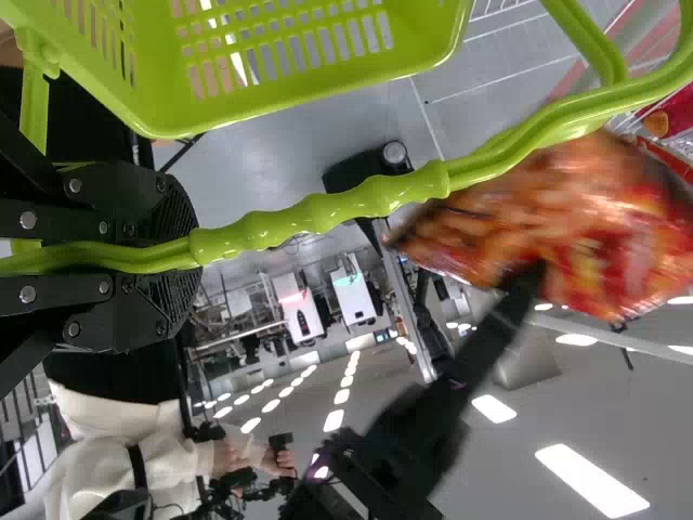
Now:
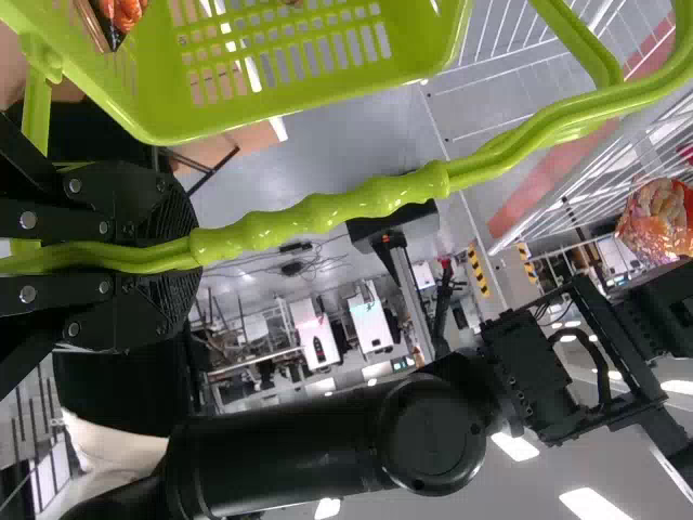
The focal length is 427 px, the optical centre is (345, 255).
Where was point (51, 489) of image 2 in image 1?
[39, 467]
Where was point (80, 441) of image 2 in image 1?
[70, 411]
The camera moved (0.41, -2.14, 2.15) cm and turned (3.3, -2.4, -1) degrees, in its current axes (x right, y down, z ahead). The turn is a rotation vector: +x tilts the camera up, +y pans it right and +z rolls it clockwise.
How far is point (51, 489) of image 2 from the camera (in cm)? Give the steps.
Same point in image 1: (39, 467)
Lens distortion: small
Without the rotation = (39, 467) rotated by (-3.3, 2.4, 1) degrees = (53, 487)
Shift in x = 53 - 51 = 2 px, too small to triangulate
Depth ≈ 580.5 cm
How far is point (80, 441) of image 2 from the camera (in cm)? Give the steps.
Same point in image 1: (70, 411)
Lens distortion: small
Without the rotation = (70, 411) rotated by (-3.3, 2.4, 1) degrees = (86, 430)
Shift in y = 430 - 441 = -11 px
Pixels from centre = 430 - 255 = 175 px
Depth = (focal length · move down - pixels from centre · move ahead) / shift = (427 · (-2.14) - 175 · 2.15) / (-11) = (-913.78 - 376.25) / (-11) = -1290.03 / (-11) = 117.3 cm
